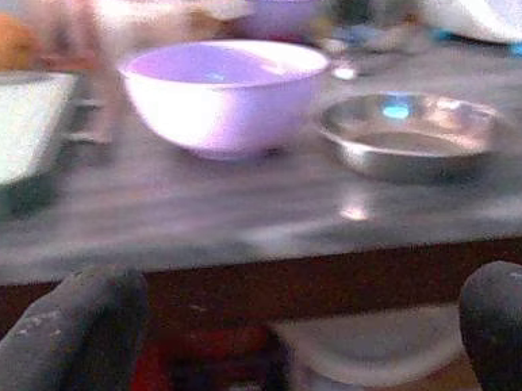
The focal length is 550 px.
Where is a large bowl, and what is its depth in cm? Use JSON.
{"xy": [223, 91], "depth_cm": 31.1}
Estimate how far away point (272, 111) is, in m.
0.328
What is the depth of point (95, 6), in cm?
48.3
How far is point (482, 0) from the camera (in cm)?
65.2
